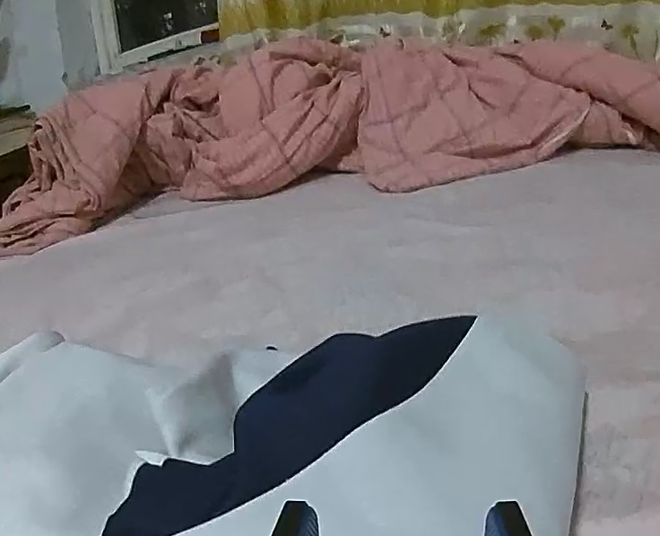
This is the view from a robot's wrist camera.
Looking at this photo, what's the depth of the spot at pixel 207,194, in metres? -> About 1.069 metres.
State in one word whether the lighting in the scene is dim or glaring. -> Dim
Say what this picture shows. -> A white and navy piece of fabric lies on a bed with a pink sheet, with a crumpled pink quilt behind it and two gripper tips at the bottom edge.
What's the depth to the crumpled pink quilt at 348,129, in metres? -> The camera is 1.050 metres from the crumpled pink quilt at 348,129.
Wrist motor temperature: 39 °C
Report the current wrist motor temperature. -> 39 °C
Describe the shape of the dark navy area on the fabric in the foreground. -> It is a long, curved band with wavy edges that narrows to a point at its upper right end.
